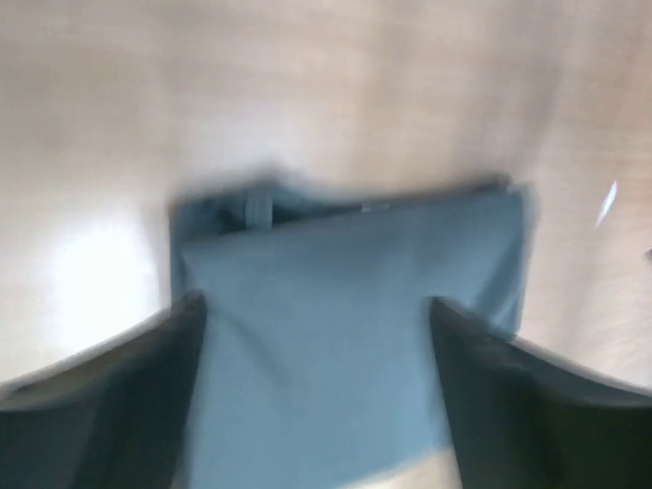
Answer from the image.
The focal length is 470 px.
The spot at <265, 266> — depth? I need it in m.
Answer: ~0.238 meters
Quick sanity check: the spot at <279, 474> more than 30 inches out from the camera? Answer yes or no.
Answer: no
